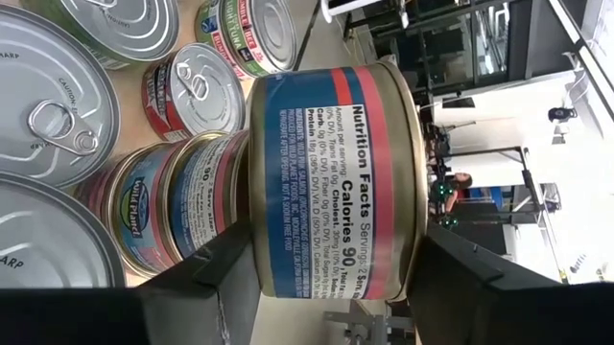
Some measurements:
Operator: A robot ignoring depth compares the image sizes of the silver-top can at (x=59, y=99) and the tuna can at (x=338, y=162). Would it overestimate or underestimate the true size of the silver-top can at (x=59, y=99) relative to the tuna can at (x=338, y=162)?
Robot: Underestimate
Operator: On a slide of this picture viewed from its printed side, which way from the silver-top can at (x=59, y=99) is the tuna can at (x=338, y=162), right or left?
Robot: Right
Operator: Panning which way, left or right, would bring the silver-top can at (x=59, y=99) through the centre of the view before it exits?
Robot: Left
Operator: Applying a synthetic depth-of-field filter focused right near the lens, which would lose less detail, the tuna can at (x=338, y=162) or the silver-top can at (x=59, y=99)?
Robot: The tuna can
